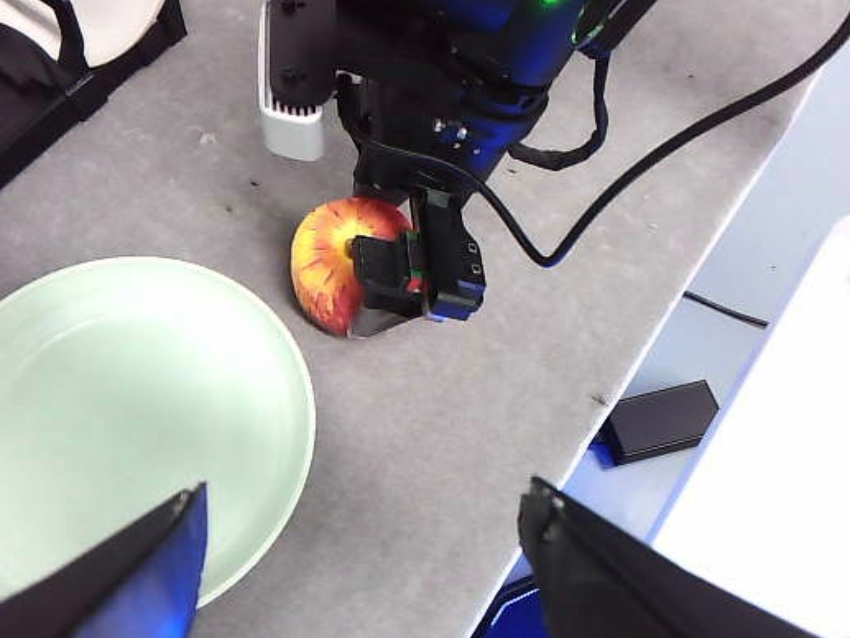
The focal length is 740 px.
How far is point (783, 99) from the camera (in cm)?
52.3
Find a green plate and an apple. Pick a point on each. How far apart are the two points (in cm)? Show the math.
Green plate: pixel (122, 382), depth ≈ 42.0 cm
Apple: pixel (327, 288), depth ≈ 38.3 cm
Gap in the image plane ≈ 12.7 cm
Depth gap = 42.0 − 38.3 = 3.7 cm
Straight-line distance = √(gap in the image plane² + depth gap²) = √(12.7² + 3.7²) = 13.2 cm
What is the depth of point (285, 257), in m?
0.46
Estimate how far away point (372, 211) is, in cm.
39.7
